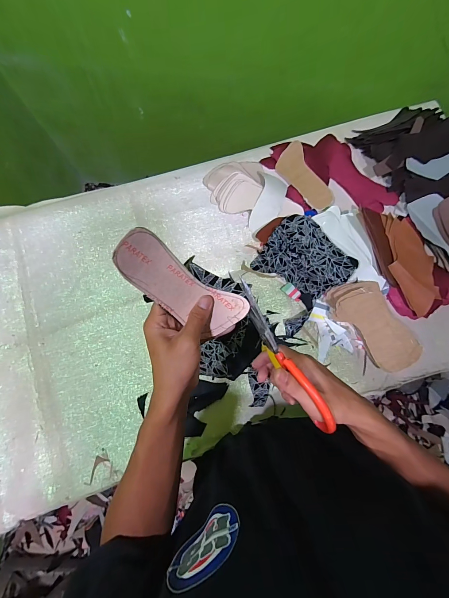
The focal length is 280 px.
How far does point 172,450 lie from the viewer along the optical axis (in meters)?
0.322

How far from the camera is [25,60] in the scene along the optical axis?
32.49 inches

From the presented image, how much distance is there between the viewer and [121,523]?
310mm

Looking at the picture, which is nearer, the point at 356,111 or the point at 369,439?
the point at 369,439

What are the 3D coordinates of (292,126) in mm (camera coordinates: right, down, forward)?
(227, -582, 956)

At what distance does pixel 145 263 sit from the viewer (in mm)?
284

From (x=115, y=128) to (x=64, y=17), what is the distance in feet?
1.059

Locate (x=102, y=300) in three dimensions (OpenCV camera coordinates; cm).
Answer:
(-25.7, 0.2, 59.6)

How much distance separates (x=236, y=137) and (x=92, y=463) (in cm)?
106.7

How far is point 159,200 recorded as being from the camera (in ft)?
2.105

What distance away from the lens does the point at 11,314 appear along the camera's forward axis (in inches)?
22.95

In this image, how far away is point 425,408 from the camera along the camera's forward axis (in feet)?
3.948

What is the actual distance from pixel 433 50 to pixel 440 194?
458mm

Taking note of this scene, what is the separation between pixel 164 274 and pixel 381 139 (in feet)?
2.004

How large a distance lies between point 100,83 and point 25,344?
0.843 m

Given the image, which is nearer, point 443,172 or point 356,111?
point 443,172

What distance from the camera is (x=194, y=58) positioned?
84.9cm

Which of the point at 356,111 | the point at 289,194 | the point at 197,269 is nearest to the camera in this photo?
the point at 197,269

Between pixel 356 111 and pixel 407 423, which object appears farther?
pixel 407 423

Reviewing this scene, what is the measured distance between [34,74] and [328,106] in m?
0.900

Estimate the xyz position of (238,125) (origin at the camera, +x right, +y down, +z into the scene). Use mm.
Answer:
(49, -610, 1000)

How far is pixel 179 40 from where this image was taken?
0.811 m

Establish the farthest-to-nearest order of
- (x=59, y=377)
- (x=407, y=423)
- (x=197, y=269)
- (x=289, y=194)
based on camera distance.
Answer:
(x=407, y=423), (x=289, y=194), (x=59, y=377), (x=197, y=269)
